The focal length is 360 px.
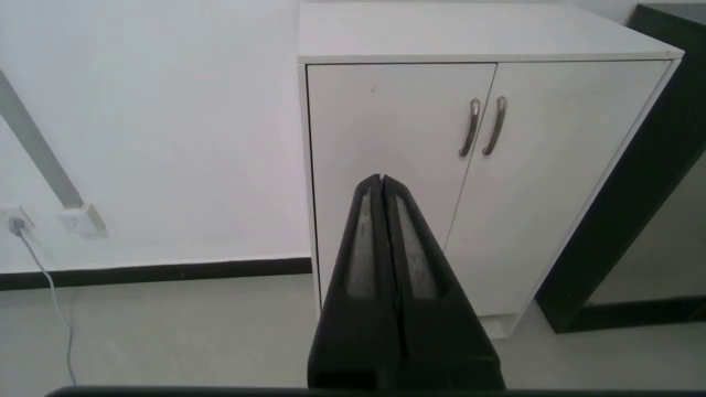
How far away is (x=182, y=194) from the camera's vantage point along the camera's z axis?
81.6 cm

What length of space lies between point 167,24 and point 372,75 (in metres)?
0.402

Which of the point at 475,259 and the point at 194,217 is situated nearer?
the point at 475,259

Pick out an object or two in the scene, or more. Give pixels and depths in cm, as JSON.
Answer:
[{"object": "handles", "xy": [496, 127], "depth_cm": 47.4}, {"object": "cabinet", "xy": [397, 121], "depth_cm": 45.3}]

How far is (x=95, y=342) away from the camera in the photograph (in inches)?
34.70

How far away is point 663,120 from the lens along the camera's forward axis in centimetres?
59.2

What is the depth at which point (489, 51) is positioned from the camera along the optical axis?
417 millimetres

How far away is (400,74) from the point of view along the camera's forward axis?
413 mm

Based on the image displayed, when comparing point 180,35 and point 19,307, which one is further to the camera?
point 19,307

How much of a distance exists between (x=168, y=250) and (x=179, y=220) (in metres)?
0.121

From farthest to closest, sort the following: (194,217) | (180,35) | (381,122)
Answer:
(194,217)
(180,35)
(381,122)

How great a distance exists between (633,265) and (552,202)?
0.326 metres

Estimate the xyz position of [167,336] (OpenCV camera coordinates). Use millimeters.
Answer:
(-461, 334, 894)

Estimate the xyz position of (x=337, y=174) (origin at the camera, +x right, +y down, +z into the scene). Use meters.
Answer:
(-0.020, -0.039, 0.494)

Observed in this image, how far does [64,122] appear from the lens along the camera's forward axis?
0.680m

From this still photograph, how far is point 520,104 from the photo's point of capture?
0.462 meters

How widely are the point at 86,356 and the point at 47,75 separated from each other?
25.50 inches

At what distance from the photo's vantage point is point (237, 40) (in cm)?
61.3
